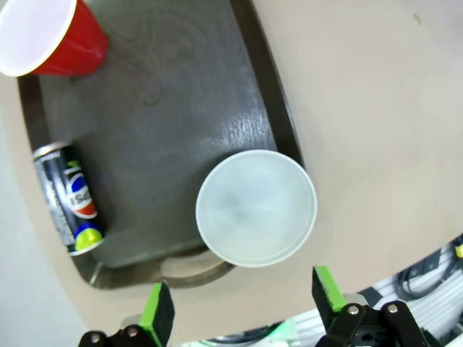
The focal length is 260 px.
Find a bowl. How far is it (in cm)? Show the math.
Pixel: (256, 208)
Edge pixels: (195, 208), (316, 208)
Size in the image = 316 - 195 = 121 px
Real size ≈ 12.5 cm
Distance from the camera = focal length · real size / size in the image = 260 · 12.5 / 121 = 26.9 cm
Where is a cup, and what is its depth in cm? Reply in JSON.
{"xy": [50, 36], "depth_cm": 14.9}
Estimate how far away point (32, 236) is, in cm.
28.1
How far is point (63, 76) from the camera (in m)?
0.251
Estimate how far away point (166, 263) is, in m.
0.303
